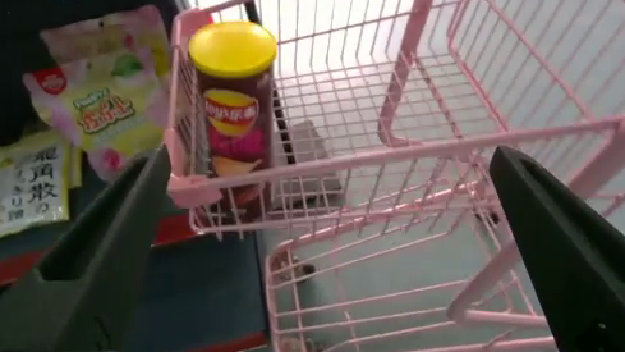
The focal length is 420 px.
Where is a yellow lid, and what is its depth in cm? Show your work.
Position in the image: (234, 46)
Endpoints: (189, 49), (276, 49)
Apparent span = 276 − 189 = 87 px
True span ≈ 6.6 cm
Distance from the camera = focal length × true span ÷ apparent span = 420 × 6.6 ÷ 87 = 31.9 cm
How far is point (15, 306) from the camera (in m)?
0.068
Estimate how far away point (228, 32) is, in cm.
32.6
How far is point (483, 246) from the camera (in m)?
1.054
